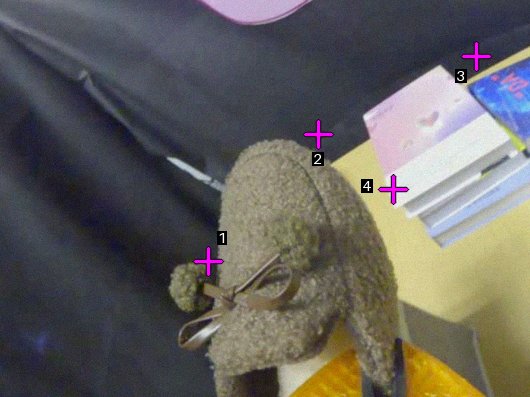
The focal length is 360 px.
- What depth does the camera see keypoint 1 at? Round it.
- 78 cm
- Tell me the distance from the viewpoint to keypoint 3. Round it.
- 64 cm
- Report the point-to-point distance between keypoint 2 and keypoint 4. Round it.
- 46 cm
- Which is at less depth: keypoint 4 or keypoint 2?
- keypoint 4
